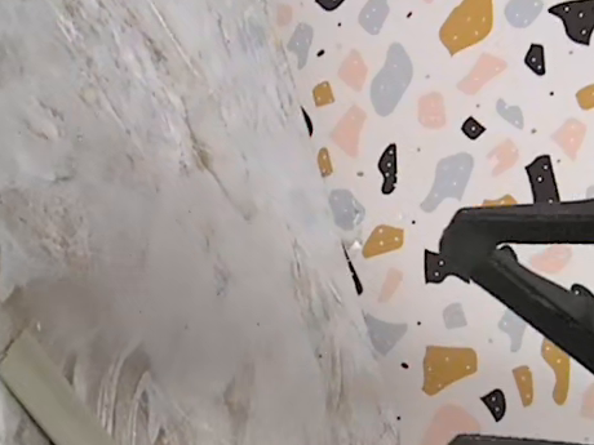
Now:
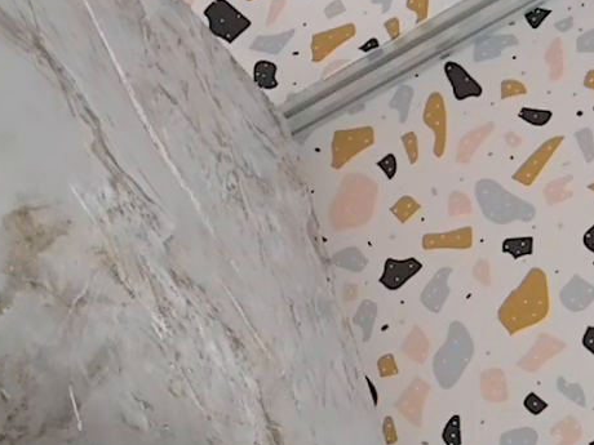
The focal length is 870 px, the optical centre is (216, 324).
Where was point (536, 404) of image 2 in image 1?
[474, 128]
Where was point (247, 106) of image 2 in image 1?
out of view
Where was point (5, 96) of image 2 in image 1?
out of view
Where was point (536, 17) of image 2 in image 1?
out of view
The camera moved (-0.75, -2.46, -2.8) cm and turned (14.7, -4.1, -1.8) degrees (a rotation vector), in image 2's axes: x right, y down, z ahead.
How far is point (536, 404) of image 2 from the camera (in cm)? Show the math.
In image 1: (474, 128)
Lens distortion: small, but non-square pixels can throw off triangulation
Estimated depth ≈ 80.5 cm
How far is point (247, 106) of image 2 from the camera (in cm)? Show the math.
In image 1: out of view, so can't triangulate
Estimated depth ≈ 79.3 cm
